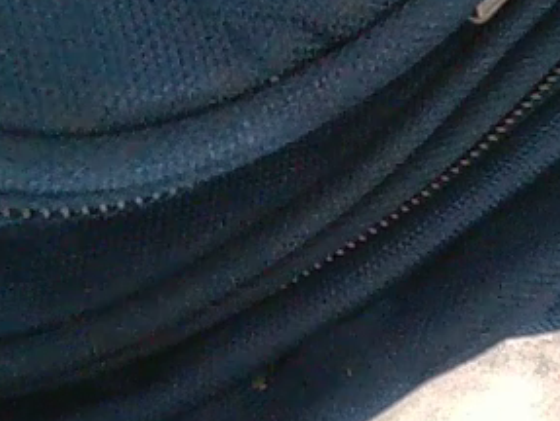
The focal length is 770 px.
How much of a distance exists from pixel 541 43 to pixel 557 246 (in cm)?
2.4

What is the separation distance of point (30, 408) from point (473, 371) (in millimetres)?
81

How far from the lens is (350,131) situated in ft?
0.293

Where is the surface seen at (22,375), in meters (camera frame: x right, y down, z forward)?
(-0.030, 0.019, 0.087)

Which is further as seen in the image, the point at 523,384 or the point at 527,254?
the point at 523,384

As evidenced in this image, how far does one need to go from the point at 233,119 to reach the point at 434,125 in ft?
0.089

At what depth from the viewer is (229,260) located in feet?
0.292

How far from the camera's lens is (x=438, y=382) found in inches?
5.30

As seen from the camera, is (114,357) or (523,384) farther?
(523,384)

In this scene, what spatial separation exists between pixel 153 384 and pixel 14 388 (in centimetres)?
1.6

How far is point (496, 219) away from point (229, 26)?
43 mm

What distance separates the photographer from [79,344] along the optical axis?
0.087m

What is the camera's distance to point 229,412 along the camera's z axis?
9.1cm

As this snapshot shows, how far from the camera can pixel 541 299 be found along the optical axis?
0.094 meters

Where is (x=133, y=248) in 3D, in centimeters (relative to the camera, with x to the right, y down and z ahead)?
(-1.7, 0.4, 8.8)

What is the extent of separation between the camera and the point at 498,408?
0.454 ft

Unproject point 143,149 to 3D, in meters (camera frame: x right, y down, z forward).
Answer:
(-0.013, -0.005, 0.073)

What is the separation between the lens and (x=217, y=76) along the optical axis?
74 millimetres

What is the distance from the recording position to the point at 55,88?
0.230 feet
